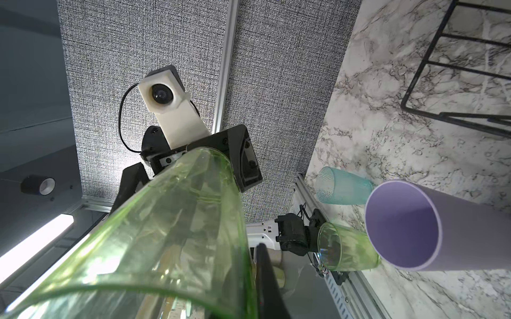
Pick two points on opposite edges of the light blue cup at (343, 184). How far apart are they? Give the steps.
Actual size ≈ 6.6 cm
Opposite edges: (339, 204), (347, 172)
Apparent size = √((347 − 339)² + (204 − 172)²) = 33 px
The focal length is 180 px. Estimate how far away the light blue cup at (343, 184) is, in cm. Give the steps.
Depth = focal length × actual size ÷ apparent size = 180 × 6.6 ÷ 33 = 36.0 cm
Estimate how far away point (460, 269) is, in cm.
17.7
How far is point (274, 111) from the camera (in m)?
0.710
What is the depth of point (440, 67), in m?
0.294
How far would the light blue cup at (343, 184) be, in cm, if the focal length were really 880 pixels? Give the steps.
Depth = focal length × actual size ÷ apparent size = 880 × 6.6 ÷ 33 = 176.0 cm
